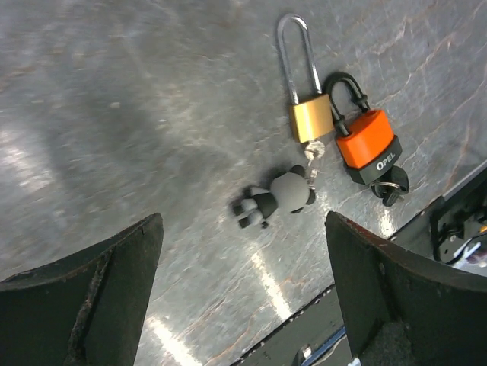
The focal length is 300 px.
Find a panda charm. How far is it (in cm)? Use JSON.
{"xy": [290, 194], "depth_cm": 20.1}
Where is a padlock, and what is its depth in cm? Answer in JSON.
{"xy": [369, 146], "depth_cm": 22.2}
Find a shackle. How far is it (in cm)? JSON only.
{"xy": [294, 18], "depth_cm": 18.7}
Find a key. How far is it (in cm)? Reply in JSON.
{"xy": [315, 148], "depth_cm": 21.5}
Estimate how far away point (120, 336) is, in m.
0.10
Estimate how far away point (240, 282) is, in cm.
22.7
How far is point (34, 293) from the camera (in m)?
0.06
